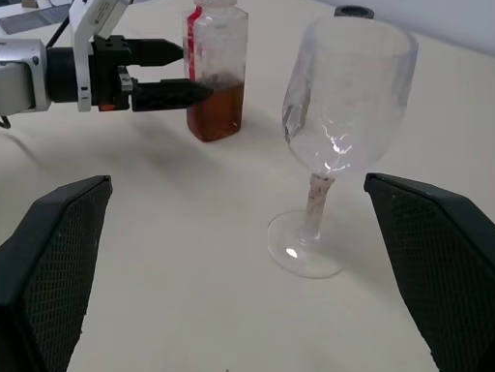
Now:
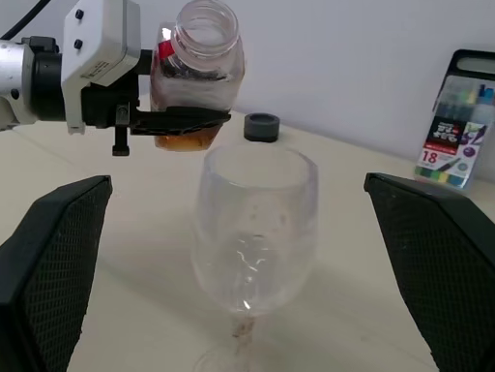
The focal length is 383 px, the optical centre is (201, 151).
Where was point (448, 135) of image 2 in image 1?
out of view
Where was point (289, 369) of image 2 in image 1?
[352, 229]
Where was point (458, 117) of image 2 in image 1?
out of view
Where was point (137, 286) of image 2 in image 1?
[226, 153]
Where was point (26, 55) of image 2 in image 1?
moved
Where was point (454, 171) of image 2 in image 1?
out of view
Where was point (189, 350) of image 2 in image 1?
[267, 205]
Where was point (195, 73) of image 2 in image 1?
moved
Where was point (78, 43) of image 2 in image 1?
moved
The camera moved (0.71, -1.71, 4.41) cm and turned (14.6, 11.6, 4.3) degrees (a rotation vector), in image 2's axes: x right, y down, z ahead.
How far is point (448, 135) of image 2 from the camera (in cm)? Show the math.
In image 1: out of view, so can't triangulate
Depth by eye ≈ 51.8 cm
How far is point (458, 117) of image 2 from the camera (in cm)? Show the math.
In image 1: out of view, so can't triangulate
Depth by eye ≈ 51.6 cm
